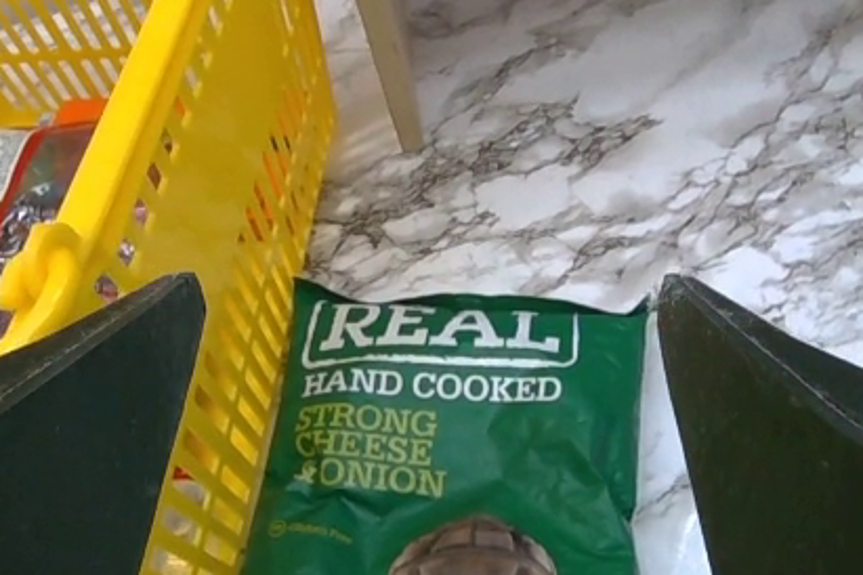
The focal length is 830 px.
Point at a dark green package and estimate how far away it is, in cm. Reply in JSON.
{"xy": [444, 538], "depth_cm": 34.4}
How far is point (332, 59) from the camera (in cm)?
59.3
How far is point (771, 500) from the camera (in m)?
0.099
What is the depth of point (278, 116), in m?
0.421
